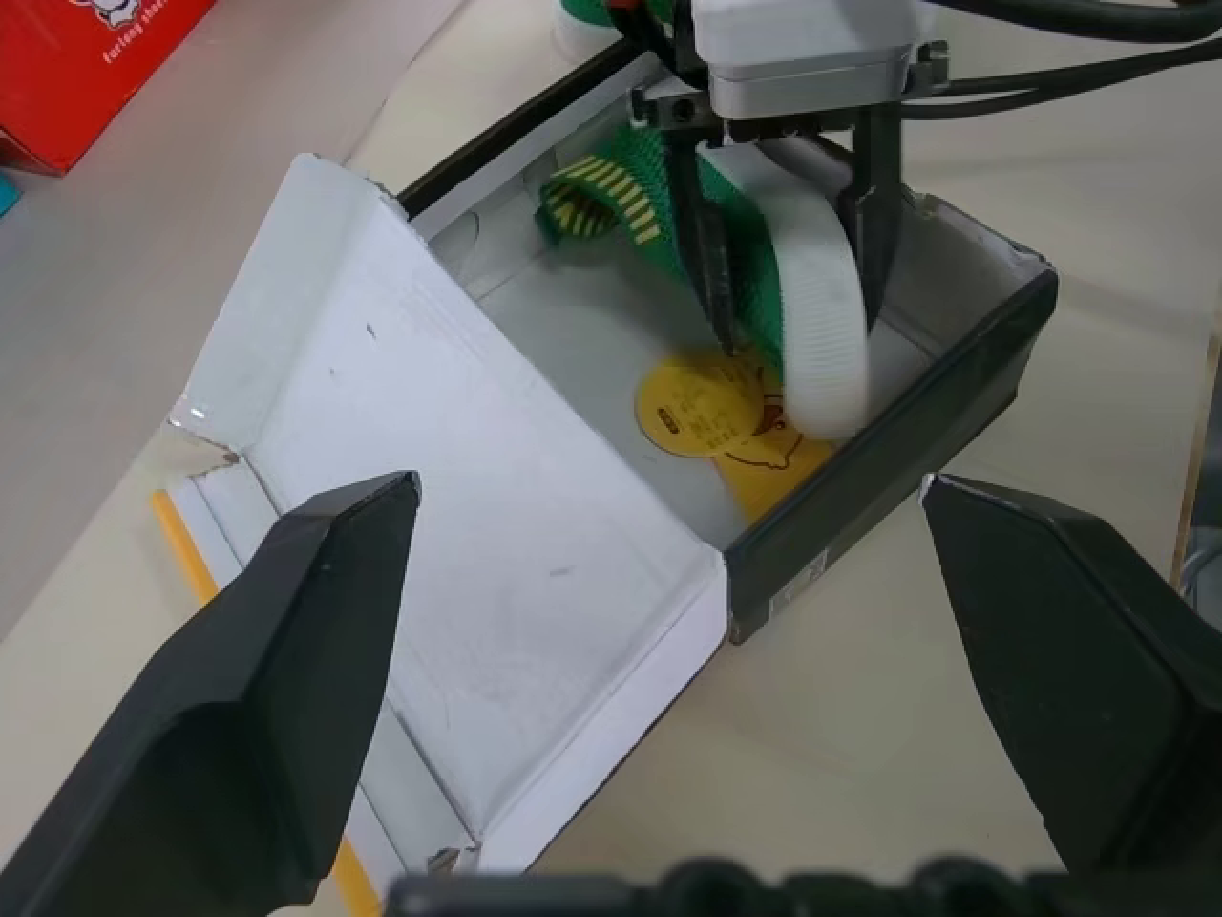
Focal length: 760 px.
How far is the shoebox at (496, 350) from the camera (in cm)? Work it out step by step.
Real span ≈ 20.5 cm
Opposite edges: (312, 157), (759, 625)
Apparent span = √((759 - 312)² + (625 - 157)²) = 647 px
Depth = focal length · real span / apparent span = 760 · 20.5 / 647 = 24.1 cm
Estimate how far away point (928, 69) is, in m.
0.179
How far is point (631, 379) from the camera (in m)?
0.286
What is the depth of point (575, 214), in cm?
29.0
